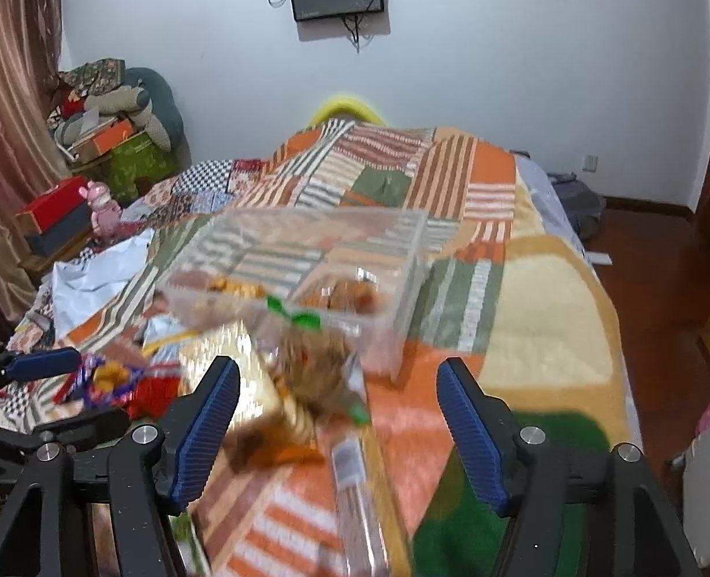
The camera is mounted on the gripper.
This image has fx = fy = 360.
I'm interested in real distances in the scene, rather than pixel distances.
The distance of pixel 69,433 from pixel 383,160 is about 755mm.
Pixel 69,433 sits 113mm from the camera.
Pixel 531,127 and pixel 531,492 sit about 1787mm from each other.
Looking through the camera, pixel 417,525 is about 194mm away.
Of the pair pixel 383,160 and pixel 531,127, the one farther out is pixel 531,127.
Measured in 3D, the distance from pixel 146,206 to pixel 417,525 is 1315mm.
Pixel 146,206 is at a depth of 1129mm.
